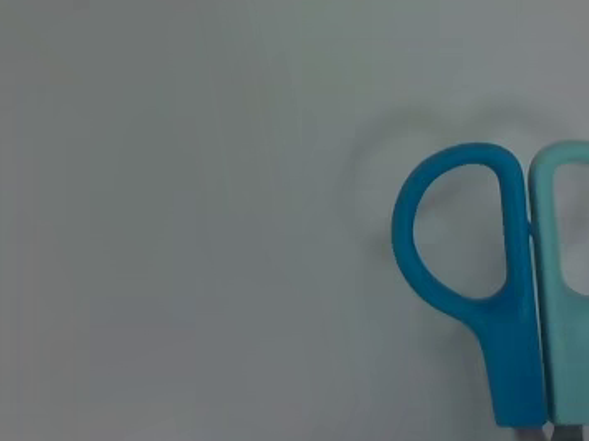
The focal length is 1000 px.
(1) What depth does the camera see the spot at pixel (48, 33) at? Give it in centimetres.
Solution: 23.0cm from the camera.
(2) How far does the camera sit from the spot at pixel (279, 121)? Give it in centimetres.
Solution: About 22.3cm from the camera.
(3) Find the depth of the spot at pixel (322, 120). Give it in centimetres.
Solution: It's 22.3cm away.
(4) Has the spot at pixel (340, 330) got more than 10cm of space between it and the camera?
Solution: yes
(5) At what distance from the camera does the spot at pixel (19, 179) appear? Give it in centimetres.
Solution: Approximately 22.4cm.
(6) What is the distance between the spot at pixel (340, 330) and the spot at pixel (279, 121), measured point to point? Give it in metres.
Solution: About 0.048m.
